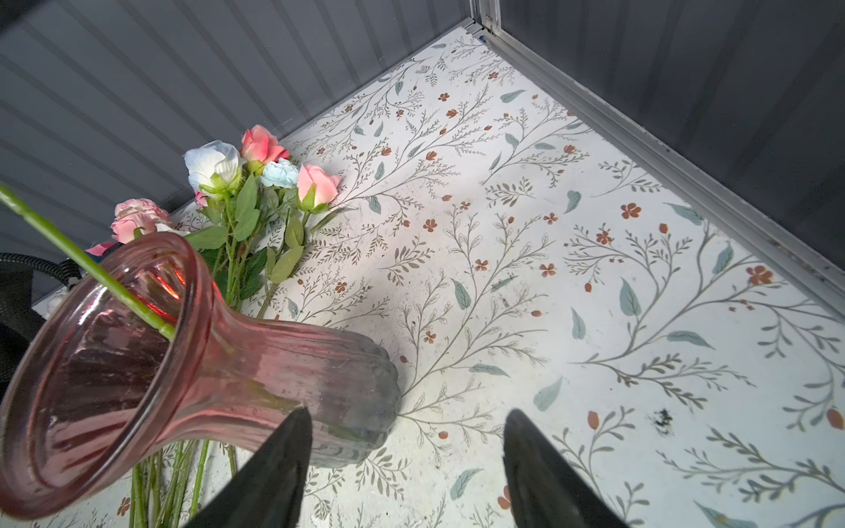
Question: Is the target, the pink rose seen at column 262, row 149, left or right of where the fingers are?
Answer: Left.

Question: Distance of the rose stem seen at column 159, row 325 from the gripper fingertips in centimeters? Roughly is fine.
Answer: 14 cm.

Question: Give the lateral move that would center the gripper on the pink vase. Give it in centimeters. Roughly is fine.
Answer: Left by 14 cm.

Question: How far should the end effector advance along its axis to be level with the pink rose seen at column 262, row 149 in centimeters? Roughly is fine.
Answer: 39 cm.

Question: In the direction the fingers point, how far is the pink vase ahead of the jaws in centimeters? Roughly is fine.
Answer: 4 cm.

